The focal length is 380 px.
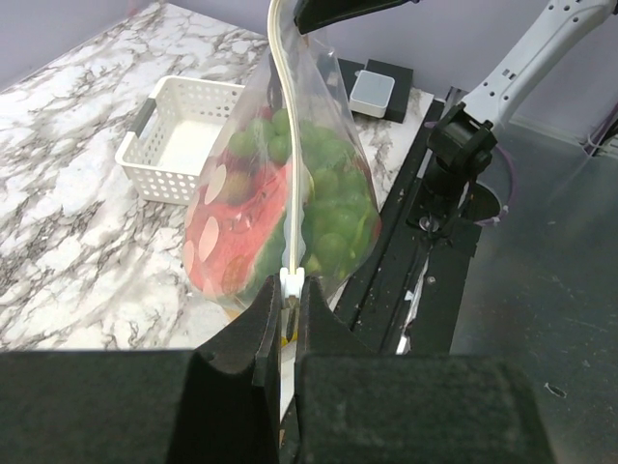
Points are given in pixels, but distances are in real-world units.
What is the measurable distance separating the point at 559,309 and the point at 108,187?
2.266 feet

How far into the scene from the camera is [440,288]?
534 millimetres

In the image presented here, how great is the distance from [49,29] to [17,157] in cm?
31.0

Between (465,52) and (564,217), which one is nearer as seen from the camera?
(564,217)

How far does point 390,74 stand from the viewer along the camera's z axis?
2.558 ft

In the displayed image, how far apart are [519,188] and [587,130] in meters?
0.233

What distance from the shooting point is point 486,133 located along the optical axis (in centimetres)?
50.2

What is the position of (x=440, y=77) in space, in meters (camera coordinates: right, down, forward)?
(0.276, -0.341, 0.807)

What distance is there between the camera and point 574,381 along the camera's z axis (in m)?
0.476

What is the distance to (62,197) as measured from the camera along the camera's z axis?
1.827 feet

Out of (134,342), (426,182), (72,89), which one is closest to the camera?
(134,342)

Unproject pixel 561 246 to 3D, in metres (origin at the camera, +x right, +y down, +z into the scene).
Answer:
(0.399, 0.015, 0.600)

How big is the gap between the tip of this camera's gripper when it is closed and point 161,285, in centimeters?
39.7

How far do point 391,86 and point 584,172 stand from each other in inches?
15.76

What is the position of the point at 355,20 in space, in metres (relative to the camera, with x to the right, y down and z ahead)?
(0.092, -0.457, 0.795)

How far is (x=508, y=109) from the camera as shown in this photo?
49.7 cm

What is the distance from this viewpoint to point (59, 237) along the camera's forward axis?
1.703 feet

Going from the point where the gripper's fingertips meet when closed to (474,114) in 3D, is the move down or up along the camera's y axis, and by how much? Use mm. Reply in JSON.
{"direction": "up", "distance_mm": 184}

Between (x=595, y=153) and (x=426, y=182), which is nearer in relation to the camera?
(x=426, y=182)

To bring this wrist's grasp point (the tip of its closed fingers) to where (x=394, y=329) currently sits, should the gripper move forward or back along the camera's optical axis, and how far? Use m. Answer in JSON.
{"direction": "forward", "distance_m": 0.345}

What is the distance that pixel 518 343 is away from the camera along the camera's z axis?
0.497m

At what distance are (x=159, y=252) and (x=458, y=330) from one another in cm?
41.7

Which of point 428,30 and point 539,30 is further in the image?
point 428,30

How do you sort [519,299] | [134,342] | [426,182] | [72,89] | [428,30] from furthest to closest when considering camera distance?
1. [428,30]
2. [72,89]
3. [426,182]
4. [519,299]
5. [134,342]

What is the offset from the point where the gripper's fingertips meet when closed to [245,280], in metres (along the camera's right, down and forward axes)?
(-0.027, 0.003, 0.043)

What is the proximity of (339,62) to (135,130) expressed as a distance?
45.9 centimetres

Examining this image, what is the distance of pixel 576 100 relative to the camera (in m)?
0.717
